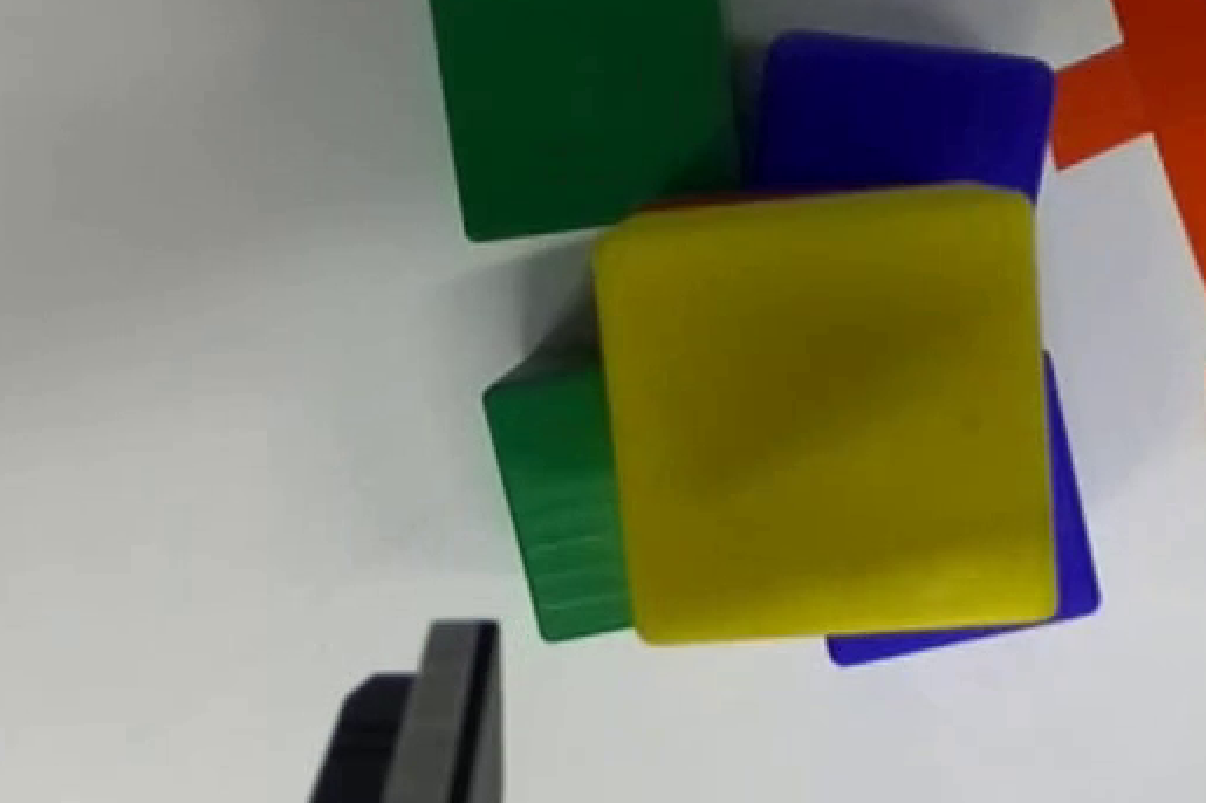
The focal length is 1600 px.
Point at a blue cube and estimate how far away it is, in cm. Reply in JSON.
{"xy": [886, 113], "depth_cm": 27.2}
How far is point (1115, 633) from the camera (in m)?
0.337
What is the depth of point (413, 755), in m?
0.129
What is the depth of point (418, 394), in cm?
34.2
